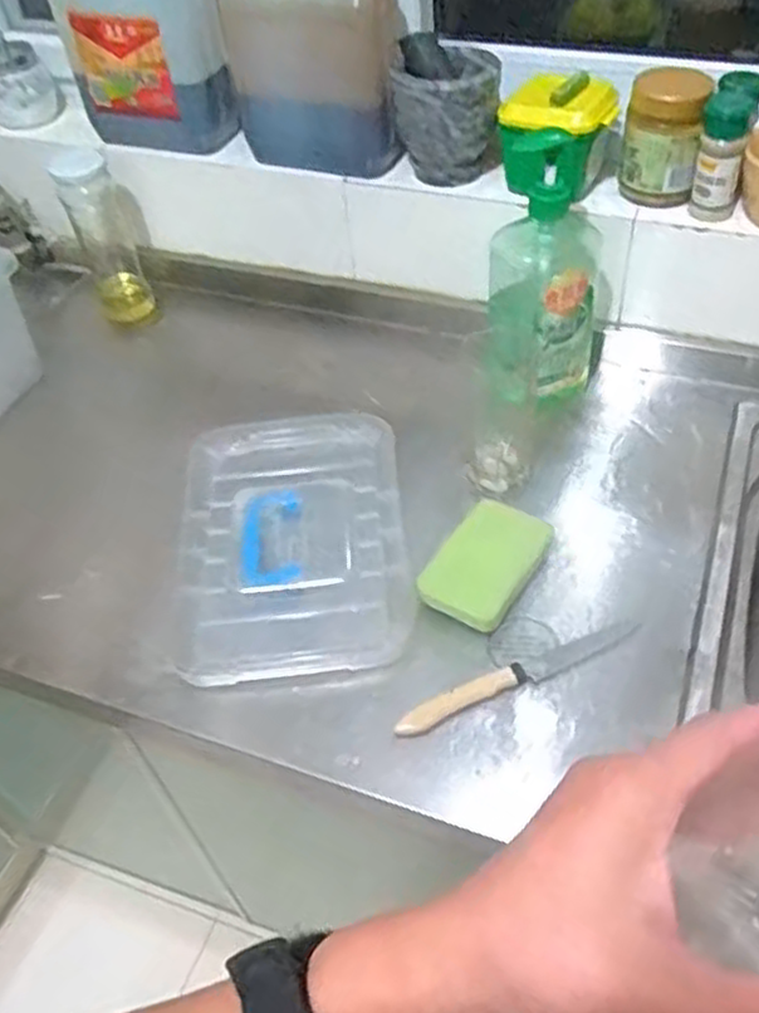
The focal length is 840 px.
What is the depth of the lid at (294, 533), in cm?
76.1
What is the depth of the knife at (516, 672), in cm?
64.7
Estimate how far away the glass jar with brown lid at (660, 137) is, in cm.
78.6
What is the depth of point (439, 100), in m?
0.778
